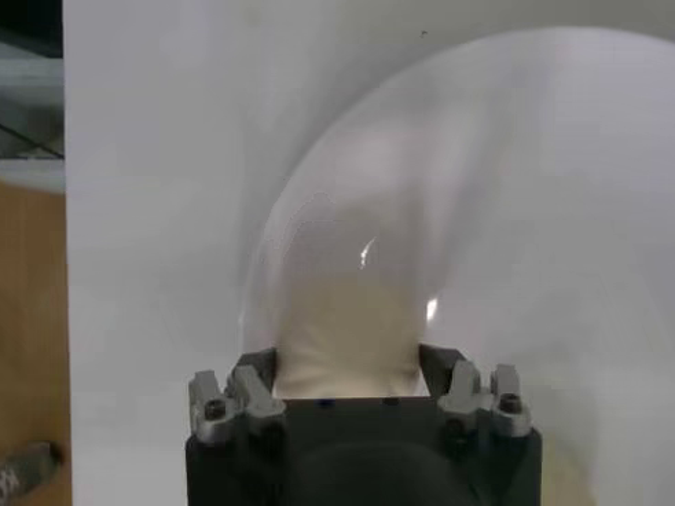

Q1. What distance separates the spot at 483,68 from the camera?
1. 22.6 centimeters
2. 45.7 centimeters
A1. 1

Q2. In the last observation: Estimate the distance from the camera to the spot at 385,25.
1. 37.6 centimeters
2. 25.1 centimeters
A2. 2

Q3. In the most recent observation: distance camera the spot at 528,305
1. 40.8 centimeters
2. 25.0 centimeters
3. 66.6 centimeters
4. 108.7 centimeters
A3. 2

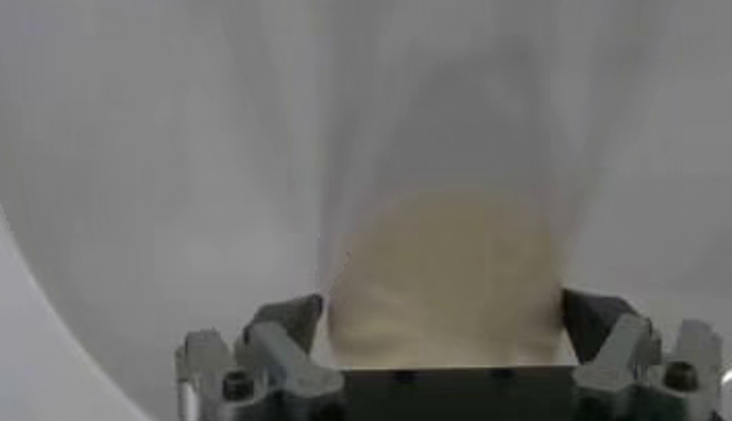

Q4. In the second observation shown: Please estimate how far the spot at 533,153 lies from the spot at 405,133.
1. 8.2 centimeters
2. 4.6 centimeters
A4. 2

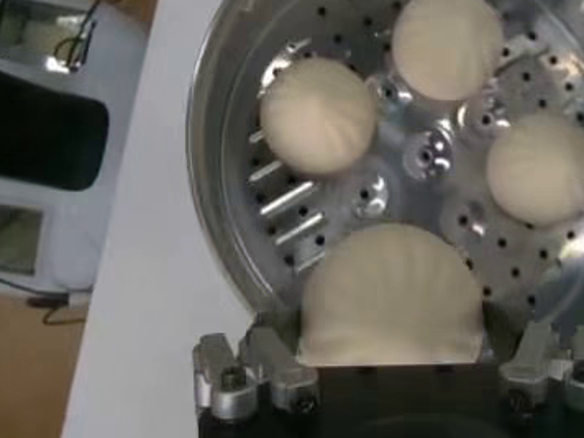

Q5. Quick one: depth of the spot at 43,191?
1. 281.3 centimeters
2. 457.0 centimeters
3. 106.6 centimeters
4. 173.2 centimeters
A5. 3

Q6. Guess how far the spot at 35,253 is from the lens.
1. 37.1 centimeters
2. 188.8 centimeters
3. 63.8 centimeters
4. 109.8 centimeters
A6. 4

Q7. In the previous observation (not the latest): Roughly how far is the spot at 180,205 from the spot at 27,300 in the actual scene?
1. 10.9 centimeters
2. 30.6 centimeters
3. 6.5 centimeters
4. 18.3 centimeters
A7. 3

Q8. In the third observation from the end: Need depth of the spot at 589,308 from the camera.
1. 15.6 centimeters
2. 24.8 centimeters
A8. 2

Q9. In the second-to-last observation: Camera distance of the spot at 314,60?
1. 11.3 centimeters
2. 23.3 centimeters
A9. 2

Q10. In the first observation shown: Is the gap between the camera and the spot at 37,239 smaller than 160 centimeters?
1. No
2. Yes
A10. 2

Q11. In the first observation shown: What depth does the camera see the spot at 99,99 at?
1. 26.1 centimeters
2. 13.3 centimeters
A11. 1

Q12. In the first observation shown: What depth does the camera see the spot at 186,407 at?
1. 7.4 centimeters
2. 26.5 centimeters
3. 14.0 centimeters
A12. 2

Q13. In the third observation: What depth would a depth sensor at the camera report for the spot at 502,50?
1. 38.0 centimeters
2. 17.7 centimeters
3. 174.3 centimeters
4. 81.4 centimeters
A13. 1

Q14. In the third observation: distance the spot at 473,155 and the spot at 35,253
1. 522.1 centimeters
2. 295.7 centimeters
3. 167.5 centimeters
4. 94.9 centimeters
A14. 4

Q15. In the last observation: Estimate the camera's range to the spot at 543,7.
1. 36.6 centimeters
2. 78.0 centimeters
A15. 1

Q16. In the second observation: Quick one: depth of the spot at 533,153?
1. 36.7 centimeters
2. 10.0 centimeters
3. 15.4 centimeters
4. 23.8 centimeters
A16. 4

